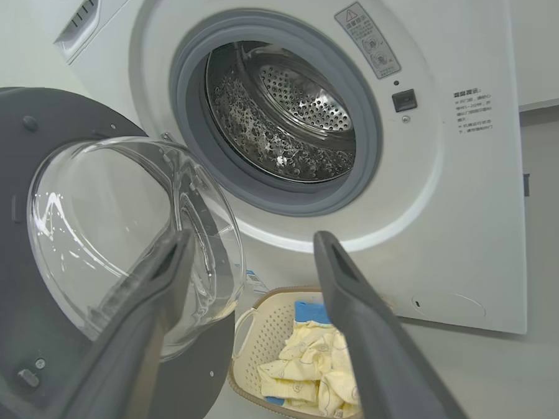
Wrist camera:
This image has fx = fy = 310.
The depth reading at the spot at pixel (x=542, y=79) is 76.4 cm.
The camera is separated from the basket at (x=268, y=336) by 63.6 cm.
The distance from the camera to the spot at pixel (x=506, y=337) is 53.2 cm.
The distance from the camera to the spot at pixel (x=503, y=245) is 39.1 cm.
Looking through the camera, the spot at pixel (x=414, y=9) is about 25.6 cm away.
